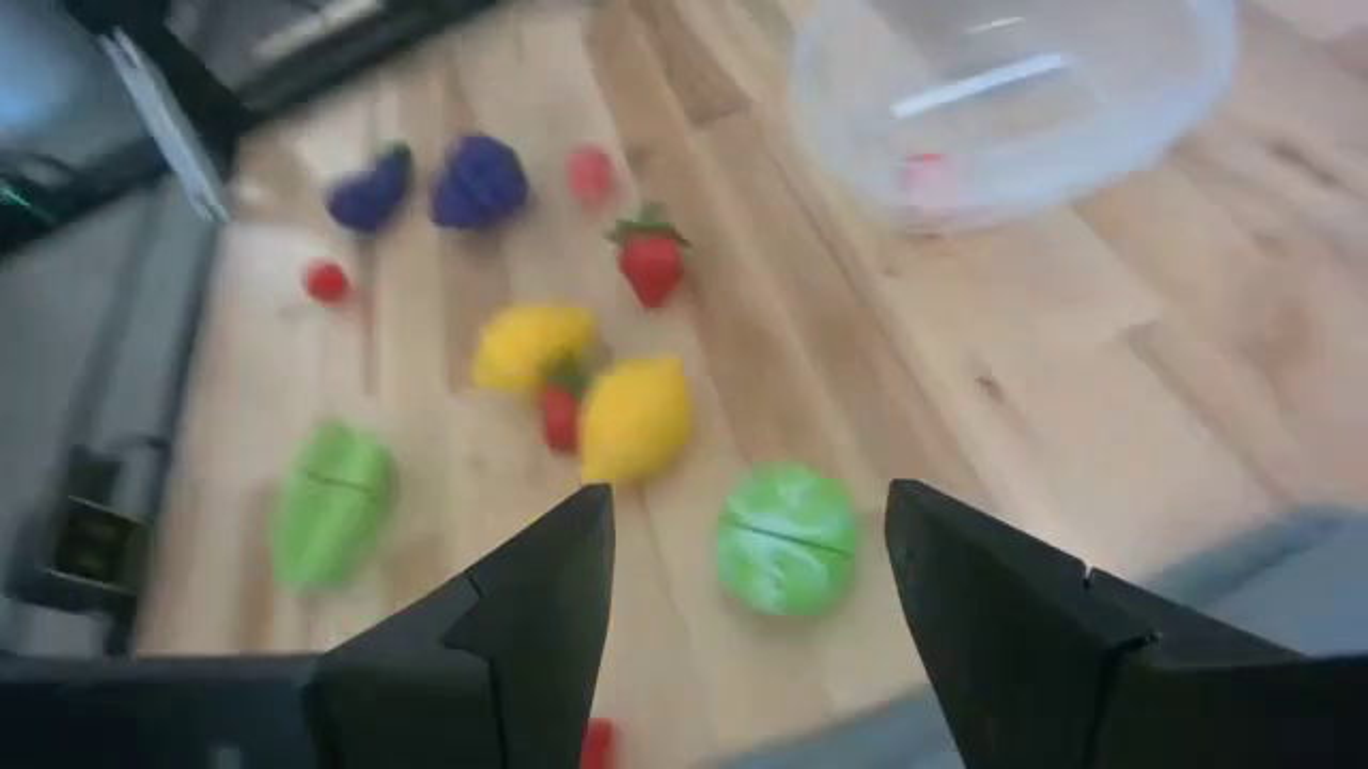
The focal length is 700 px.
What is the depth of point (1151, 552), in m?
0.226
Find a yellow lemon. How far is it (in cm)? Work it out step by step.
Position in the image: (638, 404)
Edges: (636, 359), (636, 479)
Span in the image = 479 − 359 = 120 px
Actual span ≈ 5.0 cm
Distance from the camera = focal length × actual span / span in the image = 700 × 5.0 / 120 = 29.2 cm
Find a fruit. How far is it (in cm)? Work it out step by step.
Position in the image: (785, 530)
Edges: (787, 464), (787, 614)
Span in the image = 614 − 464 = 150 px
Actual span ≈ 4.9 cm
Distance from the camera = focal length × actual span / span in the image = 700 × 4.9 / 150 = 22.9 cm
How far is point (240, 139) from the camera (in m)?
0.623
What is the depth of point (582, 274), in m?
0.386
